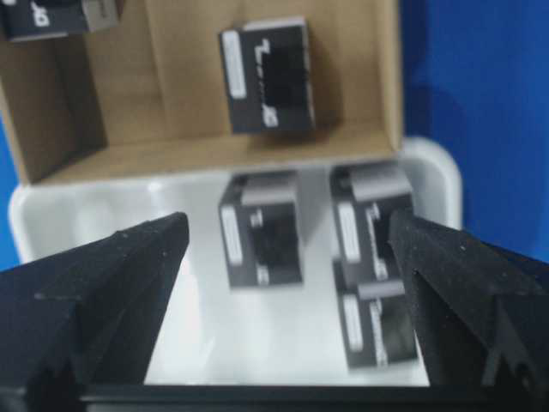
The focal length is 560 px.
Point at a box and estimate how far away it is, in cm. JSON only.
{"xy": [260, 214], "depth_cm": 33.8}
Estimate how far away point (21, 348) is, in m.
0.080
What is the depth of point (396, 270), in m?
0.346
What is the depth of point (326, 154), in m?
0.317
